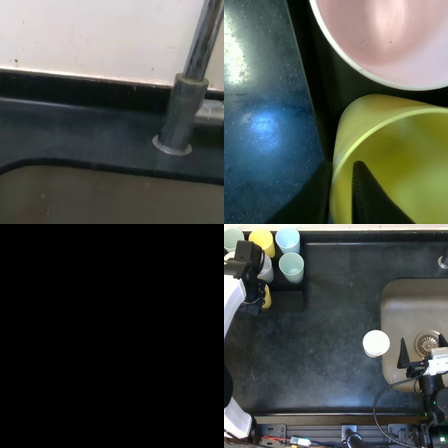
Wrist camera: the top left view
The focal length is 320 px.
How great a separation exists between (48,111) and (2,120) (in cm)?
7.5

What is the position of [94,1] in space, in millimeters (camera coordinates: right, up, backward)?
(-27, 157, -469)

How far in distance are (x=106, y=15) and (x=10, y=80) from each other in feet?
0.566

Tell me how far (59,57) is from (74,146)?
0.161 metres

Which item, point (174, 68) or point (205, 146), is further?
point (174, 68)

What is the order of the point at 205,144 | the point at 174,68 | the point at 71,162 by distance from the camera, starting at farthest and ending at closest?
the point at 174,68
the point at 205,144
the point at 71,162

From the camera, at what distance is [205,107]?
0.423 metres

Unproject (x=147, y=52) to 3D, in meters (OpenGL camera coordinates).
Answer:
(0.050, 0.088, -0.511)

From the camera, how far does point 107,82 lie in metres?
0.507

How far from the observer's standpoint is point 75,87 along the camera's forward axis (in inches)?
19.77

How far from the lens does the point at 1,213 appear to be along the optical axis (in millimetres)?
351

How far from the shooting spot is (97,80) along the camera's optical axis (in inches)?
19.97

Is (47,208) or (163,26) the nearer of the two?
(47,208)

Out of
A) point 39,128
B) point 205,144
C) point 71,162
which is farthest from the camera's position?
point 205,144

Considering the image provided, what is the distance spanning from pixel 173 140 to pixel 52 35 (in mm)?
229

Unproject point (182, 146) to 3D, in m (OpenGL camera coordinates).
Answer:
(0.085, -0.044, -0.436)

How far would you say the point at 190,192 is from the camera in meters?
0.409

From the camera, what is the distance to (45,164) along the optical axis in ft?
1.233

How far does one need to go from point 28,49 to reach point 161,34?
0.198 m

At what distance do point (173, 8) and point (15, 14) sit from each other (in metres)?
0.224

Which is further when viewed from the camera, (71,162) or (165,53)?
(165,53)

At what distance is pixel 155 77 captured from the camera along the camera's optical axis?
52.9cm

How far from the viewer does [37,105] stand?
0.493m
